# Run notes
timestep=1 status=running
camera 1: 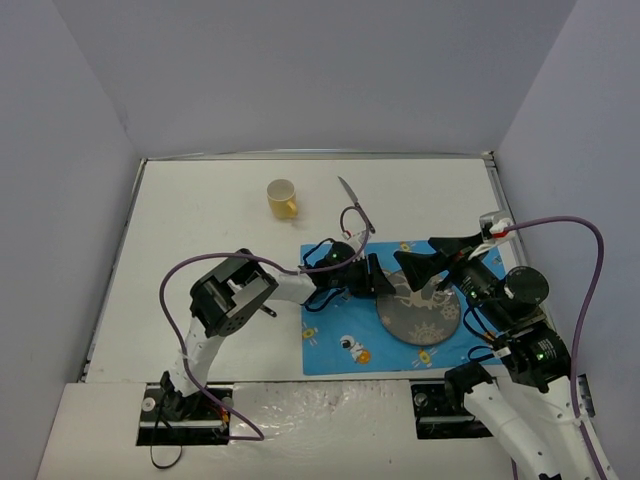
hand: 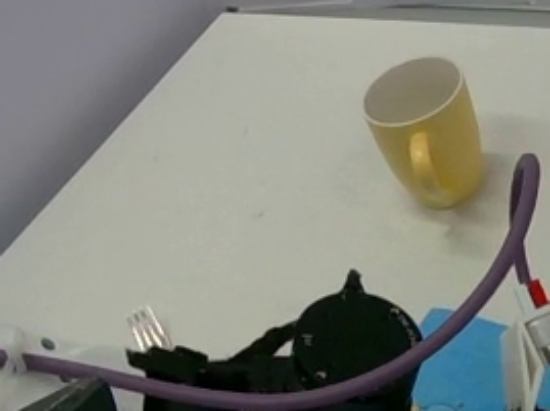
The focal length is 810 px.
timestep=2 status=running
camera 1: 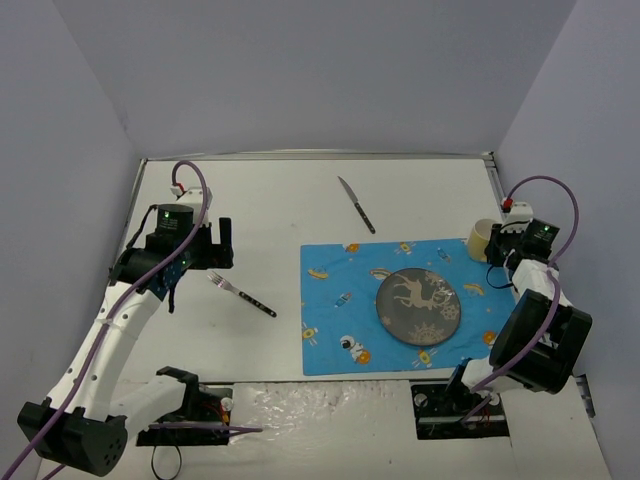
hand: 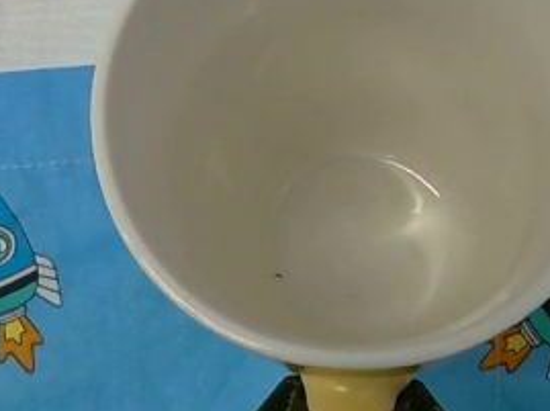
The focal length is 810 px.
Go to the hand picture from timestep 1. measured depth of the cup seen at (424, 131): 22.6 inches
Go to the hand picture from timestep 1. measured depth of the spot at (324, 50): 35.0 inches
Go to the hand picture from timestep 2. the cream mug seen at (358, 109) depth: 6.4 inches
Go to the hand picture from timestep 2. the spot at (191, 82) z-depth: 5.4 inches
